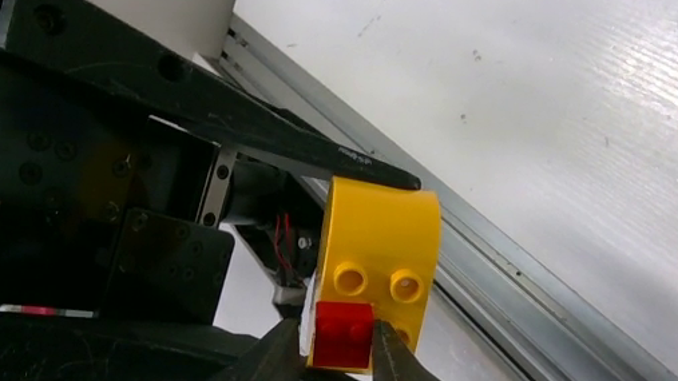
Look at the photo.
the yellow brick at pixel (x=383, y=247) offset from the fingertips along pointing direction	1.7 cm
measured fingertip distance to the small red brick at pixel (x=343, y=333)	0.7 cm
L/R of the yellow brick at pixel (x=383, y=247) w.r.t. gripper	Right
